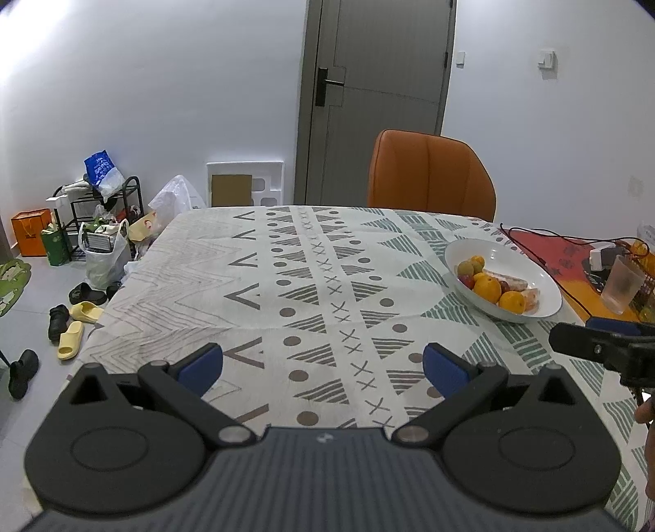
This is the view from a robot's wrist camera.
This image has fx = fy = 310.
[INFO] the spot at pixel x=534, y=136 ↔ the patterned tablecloth at pixel x=286, y=287 distance (meters): 1.223
[INFO] the patterned tablecloth at pixel x=286, y=287 camera depth (meters): 0.376
[INFO] the spot at pixel x=534, y=136 depth from viewpoint (meters): 0.942
[INFO] sensor-to-spot at pixel x=348, y=319 distance (meters): 0.347
[INFO] depth reading for the spot at pixel x=509, y=314 (meters): 0.323
[INFO] the spot at pixel x=447, y=226 depth estimate (meters): 0.610
[INFO] the spot at pixel x=520, y=130 observed depth (meters): 1.018
[INFO] depth of the spot at pixel x=432, y=88 (meters): 1.523
